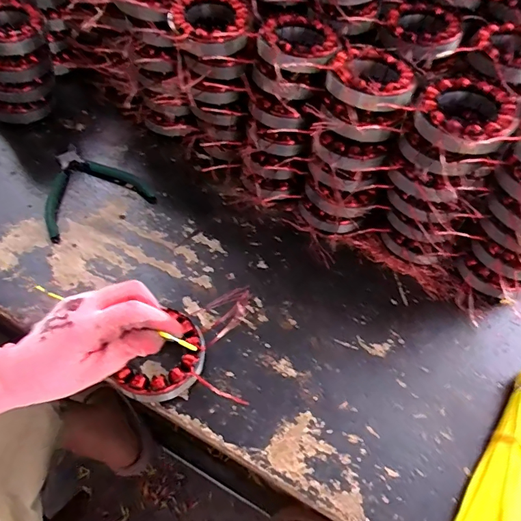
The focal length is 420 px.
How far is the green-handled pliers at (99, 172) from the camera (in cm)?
54.8
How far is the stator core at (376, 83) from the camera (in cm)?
43.5
